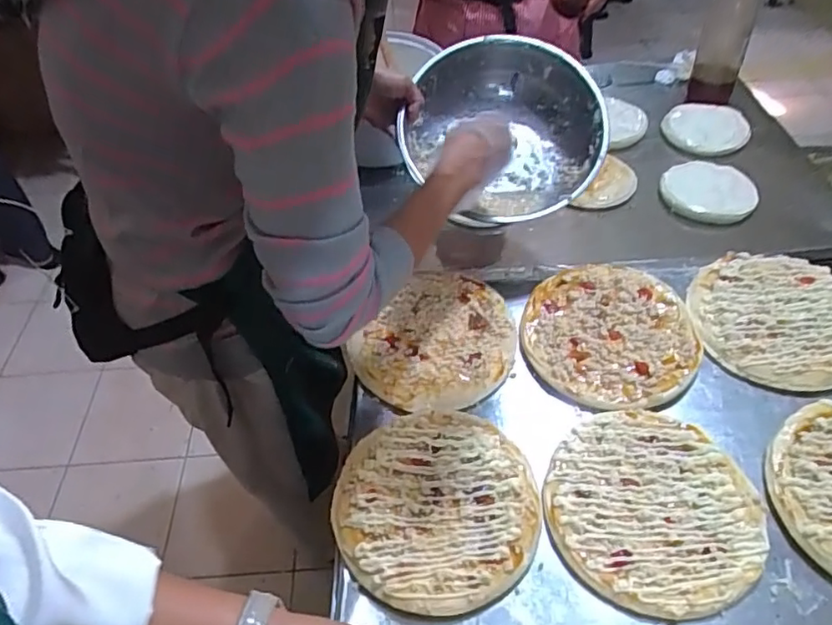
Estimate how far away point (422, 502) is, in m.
0.583
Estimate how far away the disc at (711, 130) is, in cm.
110.2
